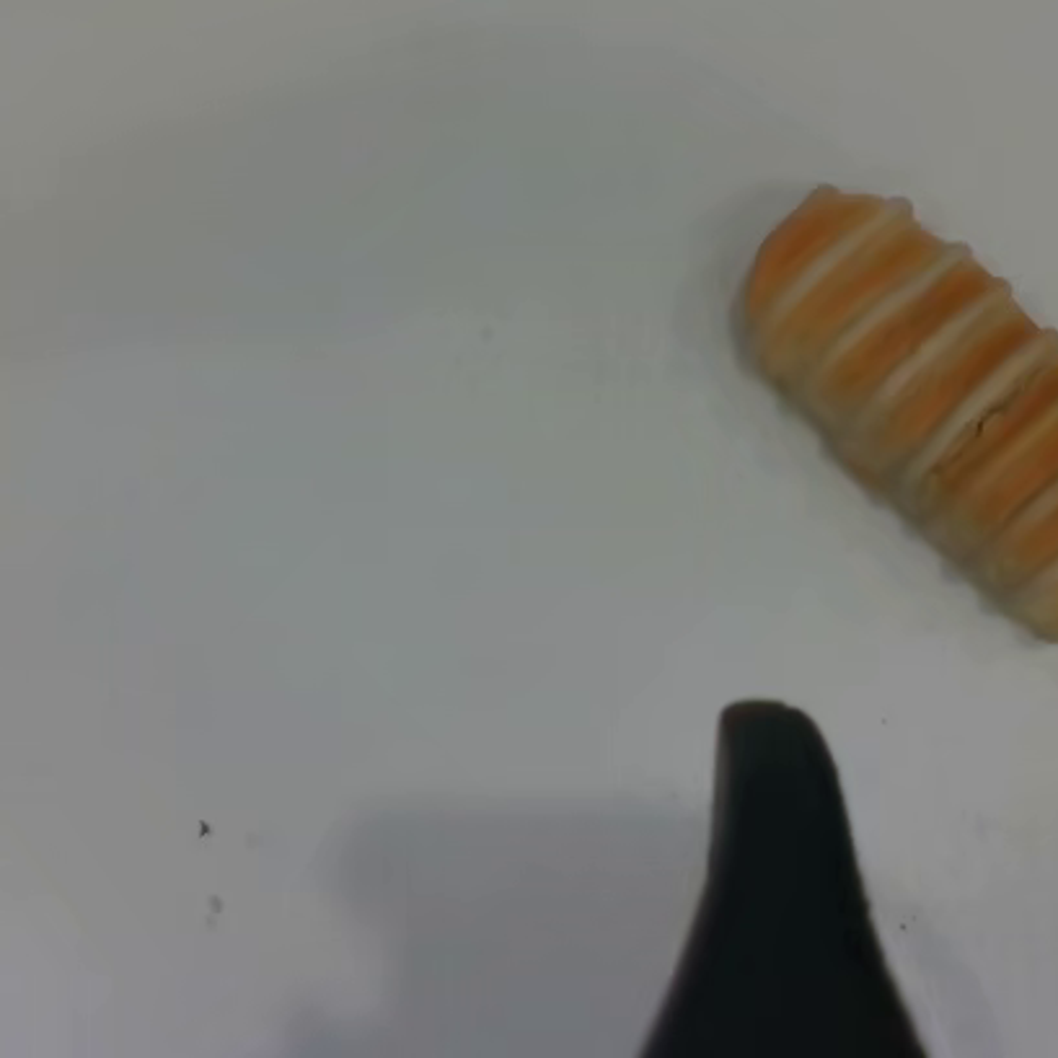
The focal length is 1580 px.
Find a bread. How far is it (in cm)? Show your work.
Location: (973, 446)
Edges: (891, 505), (1055, 332)
Size in the image = √((1055 − 891)² + (505 − 332)²) = 238 px
Physical size ≈ 6.4 cm
Distance from the camera = focal length × physical size ÷ size in the image = 1580 × 6.4 ÷ 238 = 42.5 cm
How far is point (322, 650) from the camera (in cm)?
45.3
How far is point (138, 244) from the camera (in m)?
0.489
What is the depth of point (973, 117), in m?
0.491
